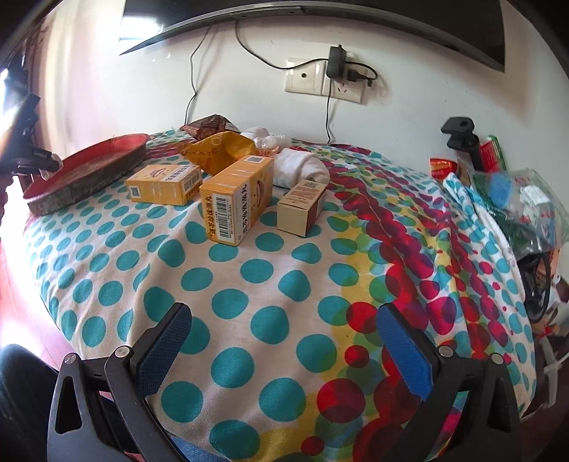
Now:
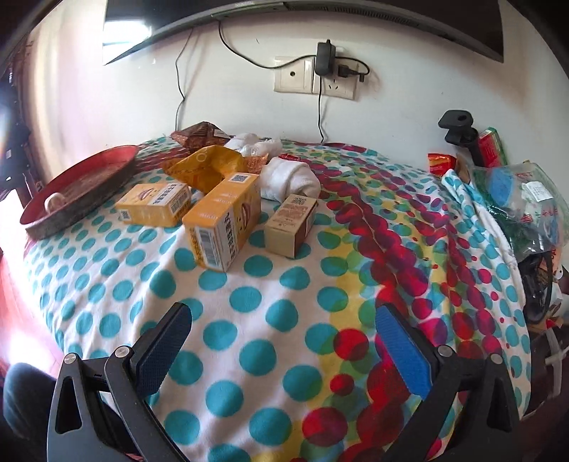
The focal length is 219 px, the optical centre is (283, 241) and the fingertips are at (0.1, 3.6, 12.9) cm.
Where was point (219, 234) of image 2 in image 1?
[236, 203]
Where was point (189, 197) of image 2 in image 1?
[201, 180]
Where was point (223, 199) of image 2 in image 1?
[240, 174]
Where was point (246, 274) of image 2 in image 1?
[258, 249]
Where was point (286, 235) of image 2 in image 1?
[300, 211]
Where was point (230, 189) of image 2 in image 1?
[246, 167]
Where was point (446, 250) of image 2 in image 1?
[449, 240]
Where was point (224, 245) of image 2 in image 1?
[239, 217]
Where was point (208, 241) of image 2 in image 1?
[224, 209]
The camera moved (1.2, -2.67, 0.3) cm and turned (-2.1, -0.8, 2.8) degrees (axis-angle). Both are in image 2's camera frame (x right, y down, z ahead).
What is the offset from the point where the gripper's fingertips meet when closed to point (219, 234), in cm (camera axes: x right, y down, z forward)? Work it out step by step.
In image 1: (236, 203)
Lens distortion: small
Without the rotation = (236, 203) rotated by (2.1, 0.8, -2.8) degrees = (237, 197)
Shift in y = 197 - 234 = -37 px
Pixels from centre = 197 - 241 = -44 px
Depth = (focal length * move down - pixels from centre * move ahead) / shift = (219 * (-2.67) - (-44) * 0.3) / (-37) = (-584.73 - (-13.2)) / (-37) = -571.53 / (-37) = 15.4 cm
Right of the camera ~ -4.7 cm
Down from the camera ~ -0.5 cm
From the fingertips = (right, down, depth) - fingertips = (-4.7, -0.5, 15.4) - (0.1, 3.6, 12.9) = (-4.8, -4.1, 2.5) cm
Between the fingers? no
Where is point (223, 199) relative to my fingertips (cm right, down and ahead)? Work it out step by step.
In image 1: (240, 174)
Lens distortion: small
Without the rotation = (240, 174) rotated by (2.1, 0.8, -2.8) degrees = (239, 167)
Shift in y = 167 - 199 = -32 px
Pixels from centre = 167 - 241 = -74 px
Depth = (focal length * move down - pixels from centre * move ahead) / shift = (219 * (-2.67) - (-74) * 0.3) / (-32) = (-584.73 - (-22.2)) / (-32) = -562.53 / (-32) = 17.6 cm
Right of the camera ~ -5.1 cm
Down from the camera ~ -3.5 cm
From the fingertips = (right, down, depth) - fingertips = (-5.1, -3.5, 17.6) - (0.1, 3.6, 12.9) = (-5.2, -7.1, 4.7) cm
Between the fingers? no
